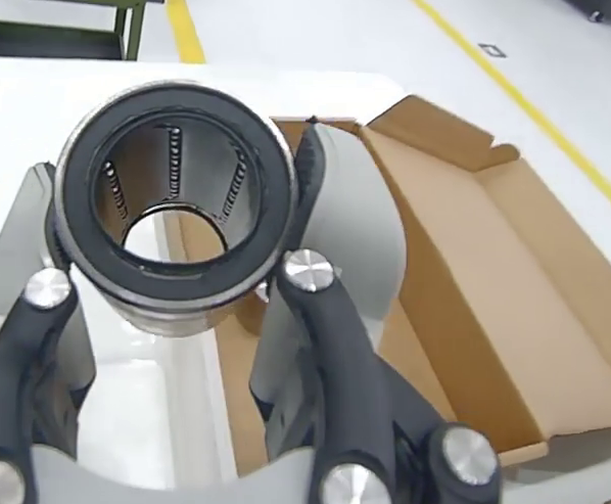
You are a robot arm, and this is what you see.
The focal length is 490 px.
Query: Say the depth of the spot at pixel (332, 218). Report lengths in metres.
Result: 0.104 metres
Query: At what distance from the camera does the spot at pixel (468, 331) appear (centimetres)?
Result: 41.3 centimetres
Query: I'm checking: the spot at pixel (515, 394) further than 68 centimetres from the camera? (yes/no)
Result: no
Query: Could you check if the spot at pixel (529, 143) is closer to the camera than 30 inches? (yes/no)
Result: no
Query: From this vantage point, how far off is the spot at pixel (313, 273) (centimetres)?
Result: 9.3 centimetres
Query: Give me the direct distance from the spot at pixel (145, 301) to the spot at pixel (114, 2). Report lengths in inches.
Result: 43.5 inches
